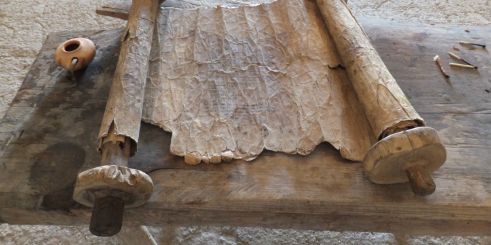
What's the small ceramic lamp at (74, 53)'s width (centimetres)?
Best guess: 8.0 centimetres.

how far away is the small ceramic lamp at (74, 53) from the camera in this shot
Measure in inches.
That's 42.9 inches.

